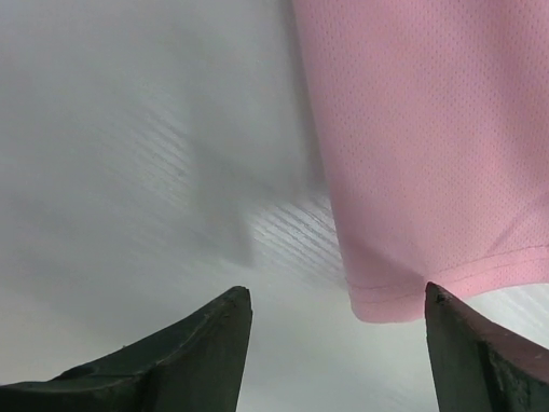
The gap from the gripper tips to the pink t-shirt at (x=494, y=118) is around 79 mm.
